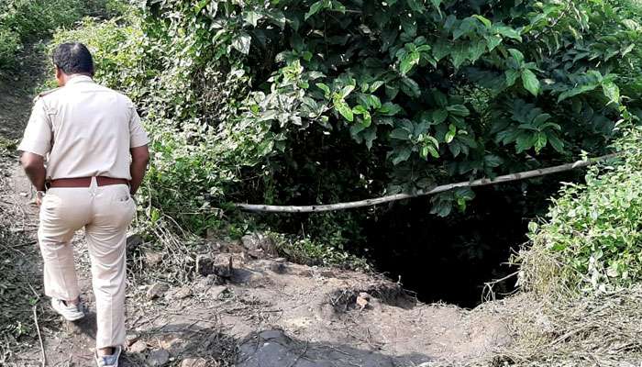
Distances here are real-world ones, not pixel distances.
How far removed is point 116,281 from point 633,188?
10.8 feet

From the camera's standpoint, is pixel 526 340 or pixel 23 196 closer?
pixel 526 340

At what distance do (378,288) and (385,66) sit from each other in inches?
69.8

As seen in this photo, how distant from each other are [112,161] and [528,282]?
9.38 feet

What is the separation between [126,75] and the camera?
6.17 m

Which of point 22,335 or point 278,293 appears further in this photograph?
point 278,293

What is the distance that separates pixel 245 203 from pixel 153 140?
957 mm

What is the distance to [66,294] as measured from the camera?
10.8 feet

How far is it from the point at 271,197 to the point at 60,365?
238 cm

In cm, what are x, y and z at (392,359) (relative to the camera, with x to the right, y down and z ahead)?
(44, 107, 355)

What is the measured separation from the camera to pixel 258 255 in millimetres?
4547

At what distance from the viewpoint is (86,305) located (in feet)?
11.9

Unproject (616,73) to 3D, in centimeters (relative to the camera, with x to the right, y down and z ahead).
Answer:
(251, -93, 495)

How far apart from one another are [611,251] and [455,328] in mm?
1146

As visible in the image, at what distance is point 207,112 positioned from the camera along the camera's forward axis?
5.64 m

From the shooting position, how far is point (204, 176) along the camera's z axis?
4691mm

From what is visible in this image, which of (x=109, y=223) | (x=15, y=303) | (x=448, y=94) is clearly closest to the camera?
(x=109, y=223)

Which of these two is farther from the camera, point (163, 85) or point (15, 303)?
point (163, 85)

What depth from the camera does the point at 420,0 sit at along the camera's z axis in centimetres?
418

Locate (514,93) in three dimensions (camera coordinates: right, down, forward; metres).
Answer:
(1.60, -0.75, 4.80)

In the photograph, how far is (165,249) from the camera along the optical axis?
411cm

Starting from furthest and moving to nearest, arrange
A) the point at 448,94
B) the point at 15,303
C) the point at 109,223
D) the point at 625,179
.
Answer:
the point at 448,94 > the point at 625,179 > the point at 15,303 > the point at 109,223

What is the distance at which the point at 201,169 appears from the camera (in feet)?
15.3
